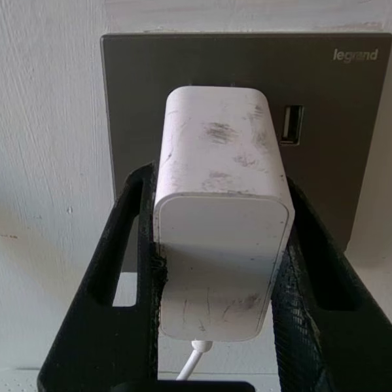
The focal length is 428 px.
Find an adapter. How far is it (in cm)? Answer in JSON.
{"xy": [221, 219], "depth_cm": 8.9}
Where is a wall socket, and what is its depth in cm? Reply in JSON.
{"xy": [328, 88], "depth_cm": 12.7}
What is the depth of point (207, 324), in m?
0.11
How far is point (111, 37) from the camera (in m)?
0.12
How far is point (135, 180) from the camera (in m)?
0.12
